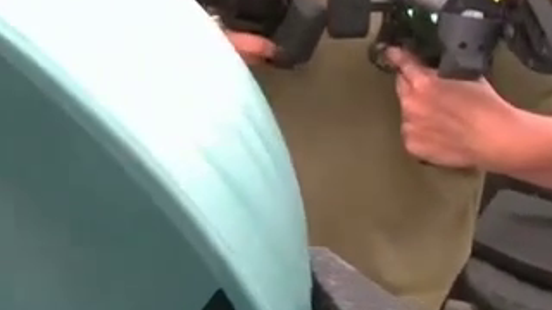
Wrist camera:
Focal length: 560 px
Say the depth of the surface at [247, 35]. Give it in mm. That's 510mm.
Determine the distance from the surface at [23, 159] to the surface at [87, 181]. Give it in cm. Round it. Estimated: 2cm.
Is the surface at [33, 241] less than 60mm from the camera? No
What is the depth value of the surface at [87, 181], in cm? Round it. Roughly 13cm from the viewpoint.
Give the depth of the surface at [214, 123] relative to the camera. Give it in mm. The surface at [214, 123] sits about 76mm away.
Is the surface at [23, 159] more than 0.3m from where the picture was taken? No
